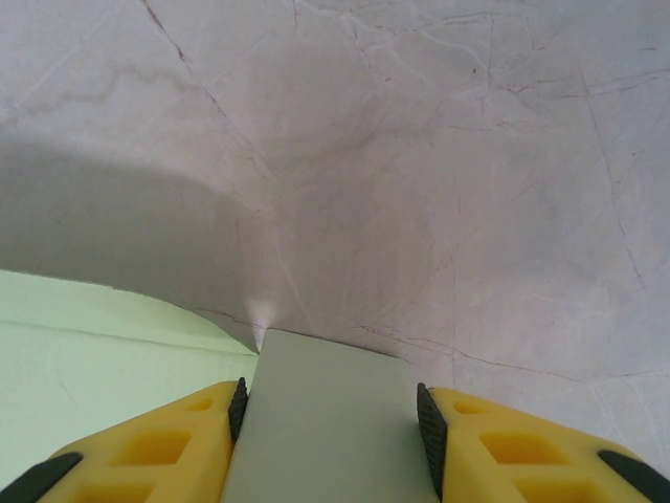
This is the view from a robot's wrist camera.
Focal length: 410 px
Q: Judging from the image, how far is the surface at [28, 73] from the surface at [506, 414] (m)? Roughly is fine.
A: Around 0.12 metres.
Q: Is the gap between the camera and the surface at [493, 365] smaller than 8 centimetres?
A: no
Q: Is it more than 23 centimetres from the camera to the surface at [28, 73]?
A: no
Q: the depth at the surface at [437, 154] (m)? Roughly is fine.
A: 0.10 metres, roughly.
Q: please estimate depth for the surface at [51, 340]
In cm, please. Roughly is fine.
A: I'd say 12 centimetres.
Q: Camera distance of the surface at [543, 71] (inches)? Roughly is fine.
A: 4 inches or so.
